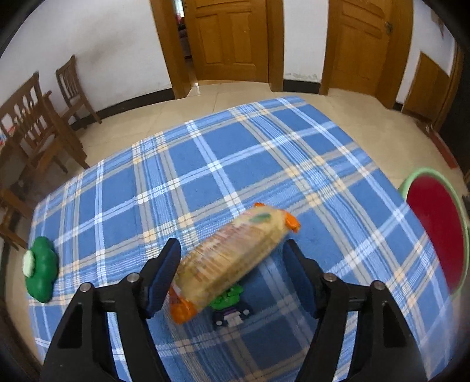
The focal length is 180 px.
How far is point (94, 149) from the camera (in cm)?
126.0
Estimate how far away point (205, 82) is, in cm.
164.2
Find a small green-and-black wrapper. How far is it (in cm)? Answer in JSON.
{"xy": [231, 304], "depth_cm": 10.7}
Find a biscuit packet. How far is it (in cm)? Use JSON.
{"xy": [232, 261], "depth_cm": 10.5}
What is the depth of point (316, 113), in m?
0.237
